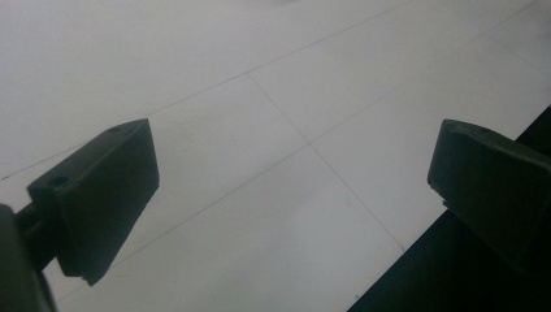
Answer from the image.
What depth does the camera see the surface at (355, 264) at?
About 19.3 cm.
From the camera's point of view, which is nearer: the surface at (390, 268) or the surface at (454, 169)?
The surface at (454, 169).
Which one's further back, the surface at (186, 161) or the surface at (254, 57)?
The surface at (254, 57).
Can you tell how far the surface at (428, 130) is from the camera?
About 26.3 cm.
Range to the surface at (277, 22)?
About 30.8 cm.
